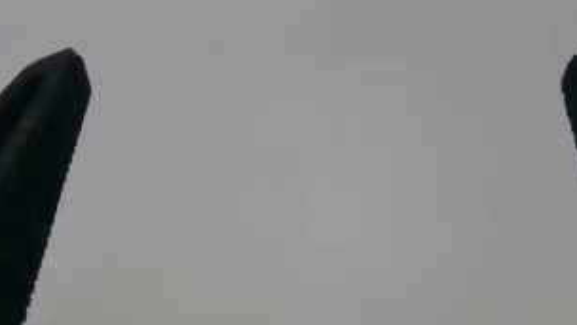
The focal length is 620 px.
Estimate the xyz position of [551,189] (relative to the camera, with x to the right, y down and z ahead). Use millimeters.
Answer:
(130, 13, 308)

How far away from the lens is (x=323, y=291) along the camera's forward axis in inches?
10.13

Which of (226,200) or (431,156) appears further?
(431,156)

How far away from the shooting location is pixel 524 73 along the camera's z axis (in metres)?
0.37

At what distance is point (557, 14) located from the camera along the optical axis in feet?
1.35

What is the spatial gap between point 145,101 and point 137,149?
3.3cm

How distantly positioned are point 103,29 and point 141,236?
5.71 inches

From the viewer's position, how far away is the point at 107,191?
27.7 cm

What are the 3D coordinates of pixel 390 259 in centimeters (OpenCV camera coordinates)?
(4.3, 4.1, 27.1)

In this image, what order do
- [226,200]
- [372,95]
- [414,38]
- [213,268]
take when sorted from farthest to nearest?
[414,38] > [372,95] > [226,200] > [213,268]

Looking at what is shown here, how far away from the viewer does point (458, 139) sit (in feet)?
1.06

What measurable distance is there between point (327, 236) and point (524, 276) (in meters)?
0.09

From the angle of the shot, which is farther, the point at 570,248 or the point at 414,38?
the point at 414,38

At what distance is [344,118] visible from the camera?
32.4cm

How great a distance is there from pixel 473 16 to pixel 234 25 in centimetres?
15.8

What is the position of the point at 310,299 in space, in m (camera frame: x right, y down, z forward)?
(0.009, 0.054, 0.254)

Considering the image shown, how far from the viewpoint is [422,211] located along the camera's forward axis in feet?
0.95

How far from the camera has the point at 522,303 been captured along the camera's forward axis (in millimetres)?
264

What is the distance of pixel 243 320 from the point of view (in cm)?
24.5

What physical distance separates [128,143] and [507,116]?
0.666 feet

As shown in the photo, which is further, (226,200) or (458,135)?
(458,135)

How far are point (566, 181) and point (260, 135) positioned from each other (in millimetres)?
154

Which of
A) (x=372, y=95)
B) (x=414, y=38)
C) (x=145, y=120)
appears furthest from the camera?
(x=414, y=38)
